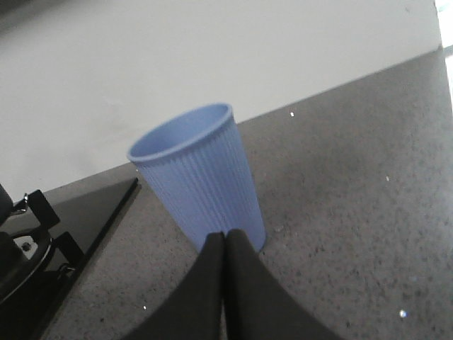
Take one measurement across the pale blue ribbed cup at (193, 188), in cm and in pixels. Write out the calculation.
Physical size ≈ 6.7 cm
Edge pixels: (160, 199), (250, 172)
Size in pixels = √((250 - 160)² + (199 - 172)²) = 94 px
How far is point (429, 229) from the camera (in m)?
0.224
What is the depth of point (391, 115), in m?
0.385
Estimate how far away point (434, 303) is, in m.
0.182
